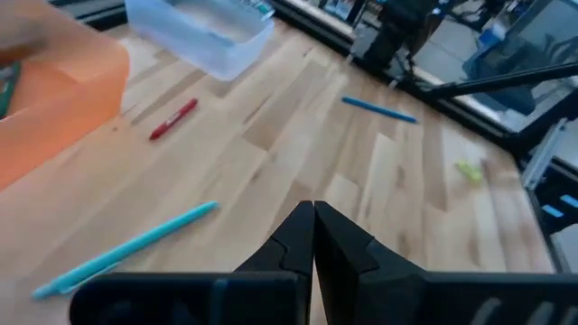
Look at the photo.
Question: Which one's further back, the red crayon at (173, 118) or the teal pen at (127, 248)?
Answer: The red crayon

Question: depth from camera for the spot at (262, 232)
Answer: About 283 mm

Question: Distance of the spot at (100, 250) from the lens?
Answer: About 220 mm

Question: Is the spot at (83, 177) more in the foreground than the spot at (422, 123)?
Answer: Yes

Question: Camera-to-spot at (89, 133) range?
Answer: About 281 mm

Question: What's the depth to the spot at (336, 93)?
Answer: About 514 mm

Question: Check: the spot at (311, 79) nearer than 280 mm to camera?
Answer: No

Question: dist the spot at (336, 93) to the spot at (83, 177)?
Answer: About 393 mm

